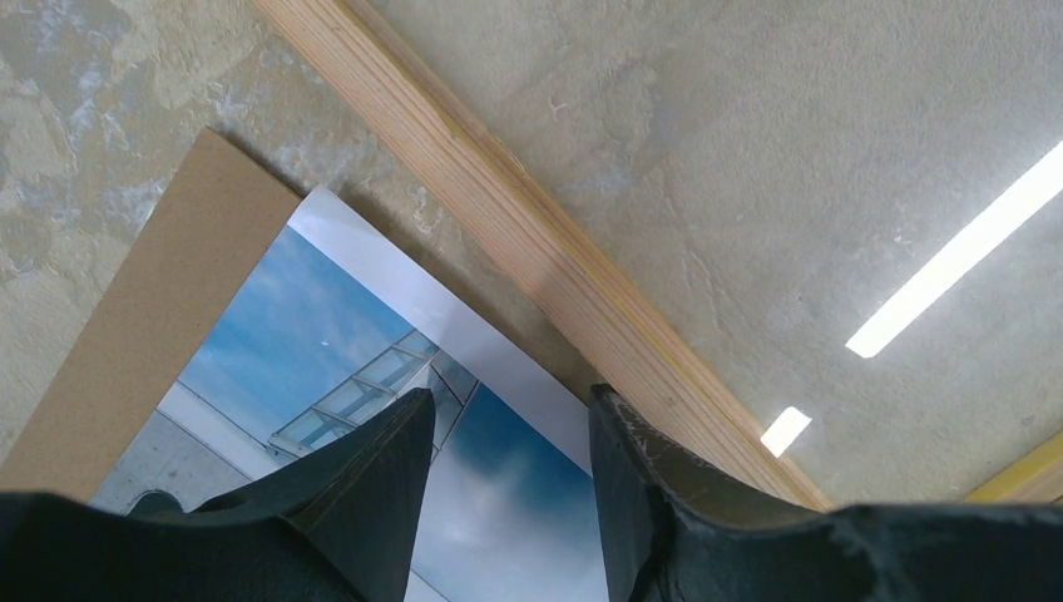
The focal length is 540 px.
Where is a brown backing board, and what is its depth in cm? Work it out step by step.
Pixel: (163, 339)
Opposite edges: (98, 304), (189, 359)
Size in the image = sqrt((189 - 98)**2 + (359 - 304)**2) = 106 px
Actual size ~ 3.3 cm
Distance = focal length * actual size / size in the image = 540 * 3.3 / 106 = 16.8 cm
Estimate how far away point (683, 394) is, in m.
0.136
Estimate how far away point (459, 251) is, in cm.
15.1
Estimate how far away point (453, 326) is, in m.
0.149
